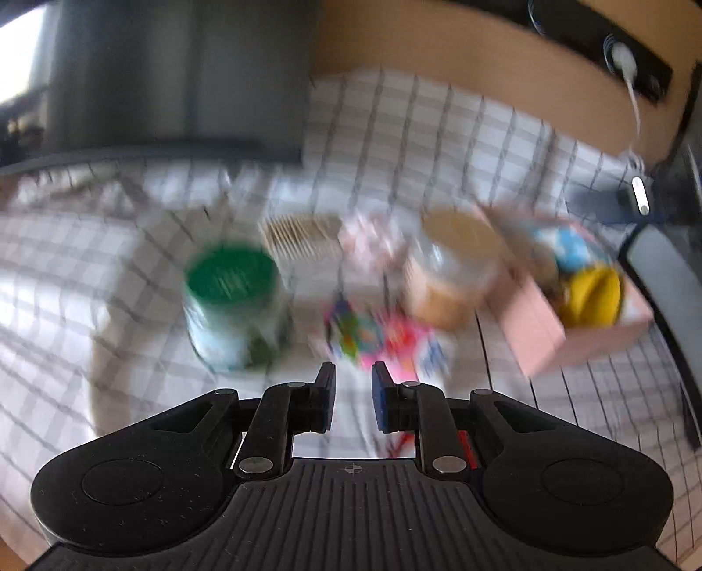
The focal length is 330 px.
In terms of distance to the camera, which is greater: the pink box near (x=570, y=299) or the green-lidded jar near (x=234, y=302)?
(A) the pink box
(B) the green-lidded jar
Answer: A
Estimate the distance from the camera to the yellow soft toy near (x=592, y=296).
(A) 31.4 cm
(B) 58.6 cm
(C) 109.5 cm
(D) 204.4 cm
Answer: A
Say which is nearer to the lens: point (x=137, y=349) or point (x=256, y=240).
(A) point (x=256, y=240)
(B) point (x=137, y=349)
Answer: B
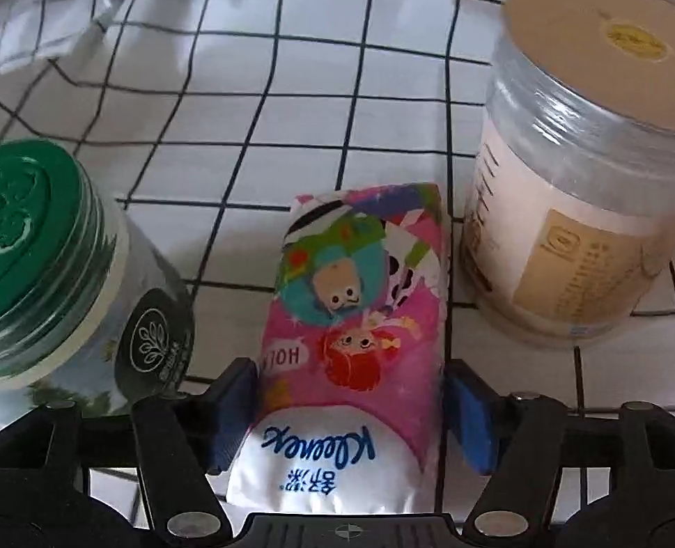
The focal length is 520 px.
In terms of distance to the camera, which is greater: the green-lidded jar near (x=18, y=267) or the tissue pack near (x=356, y=338)?
(A) the green-lidded jar
(B) the tissue pack
Answer: B
Estimate the distance from the camera to the checked counter near (x=345, y=79).
(A) 25.7 cm
(B) 12.5 cm
Answer: A
Say which is nearer to the lens: the tan-lidded jar near (x=603, y=163) or point (x=665, y=303).
(A) the tan-lidded jar near (x=603, y=163)
(B) point (x=665, y=303)
Answer: A
